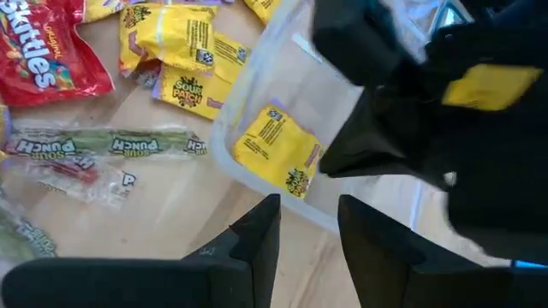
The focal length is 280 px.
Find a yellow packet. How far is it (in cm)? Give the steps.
Position in the image: (276, 149)
Edge pixels: (249, 127), (314, 174)
Size in the image = sqrt((314 - 249)**2 + (174 - 127)**2) = 80 px
Physical size ~ 7.7 cm
Depth = focal length * physical size / size in the image = 280 * 7.7 / 80 = 26.9 cm
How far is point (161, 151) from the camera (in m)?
0.211
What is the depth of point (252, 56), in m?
0.264
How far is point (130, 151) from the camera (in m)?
0.201
